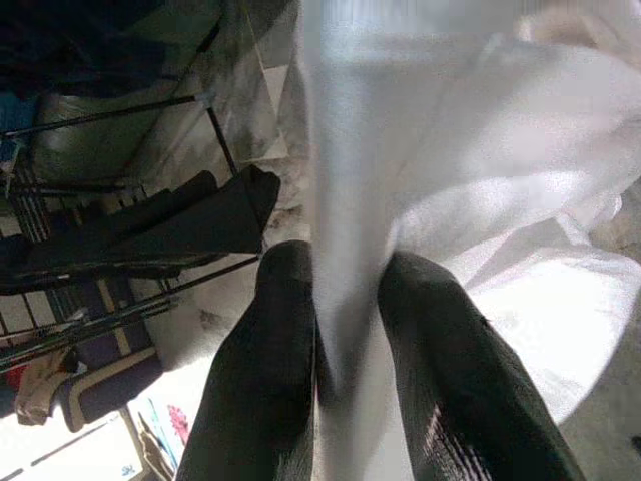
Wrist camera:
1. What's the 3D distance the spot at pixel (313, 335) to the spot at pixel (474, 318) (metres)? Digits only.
0.027
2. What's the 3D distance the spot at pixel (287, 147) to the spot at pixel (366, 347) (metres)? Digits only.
1.076
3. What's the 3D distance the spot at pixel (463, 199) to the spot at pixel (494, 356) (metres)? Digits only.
0.048
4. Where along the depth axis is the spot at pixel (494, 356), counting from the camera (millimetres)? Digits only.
61
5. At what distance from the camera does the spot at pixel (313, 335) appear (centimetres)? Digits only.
6.7
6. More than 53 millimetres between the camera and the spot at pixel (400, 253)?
yes
